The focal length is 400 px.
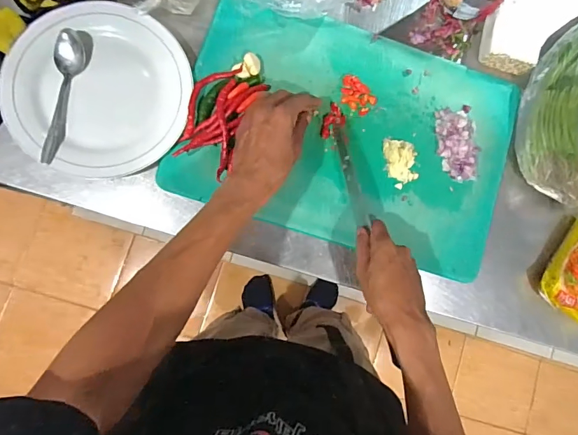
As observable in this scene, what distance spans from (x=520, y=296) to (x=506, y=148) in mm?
213

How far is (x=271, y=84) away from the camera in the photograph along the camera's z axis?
1.770 ft

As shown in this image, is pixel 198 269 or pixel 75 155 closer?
pixel 198 269

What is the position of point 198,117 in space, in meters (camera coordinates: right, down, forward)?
(-0.114, -0.128, 0.522)

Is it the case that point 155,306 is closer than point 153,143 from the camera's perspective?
Yes

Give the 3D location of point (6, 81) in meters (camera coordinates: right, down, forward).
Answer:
(-0.341, -0.165, 0.513)

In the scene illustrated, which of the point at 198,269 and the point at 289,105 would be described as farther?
the point at 289,105

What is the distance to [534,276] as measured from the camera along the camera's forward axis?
21.44 inches

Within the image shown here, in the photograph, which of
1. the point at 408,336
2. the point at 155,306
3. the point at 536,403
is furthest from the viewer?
the point at 536,403

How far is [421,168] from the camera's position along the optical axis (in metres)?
0.538

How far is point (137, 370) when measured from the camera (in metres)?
0.342

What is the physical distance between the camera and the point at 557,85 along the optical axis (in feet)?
1.697

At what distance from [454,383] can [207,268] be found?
1.308m

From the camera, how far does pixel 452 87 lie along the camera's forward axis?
55.0cm

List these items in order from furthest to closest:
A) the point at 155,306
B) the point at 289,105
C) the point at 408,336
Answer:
the point at 289,105 → the point at 408,336 → the point at 155,306

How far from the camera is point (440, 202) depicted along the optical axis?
0.536 meters

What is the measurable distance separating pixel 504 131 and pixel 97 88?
555 mm

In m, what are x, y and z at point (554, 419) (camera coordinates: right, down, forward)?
(0.949, 0.718, 1.393)

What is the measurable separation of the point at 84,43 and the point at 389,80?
0.401 metres

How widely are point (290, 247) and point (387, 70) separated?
0.280 meters

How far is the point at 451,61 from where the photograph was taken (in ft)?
1.808

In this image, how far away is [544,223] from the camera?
22.30 inches

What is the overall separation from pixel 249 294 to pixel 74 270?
54.9cm
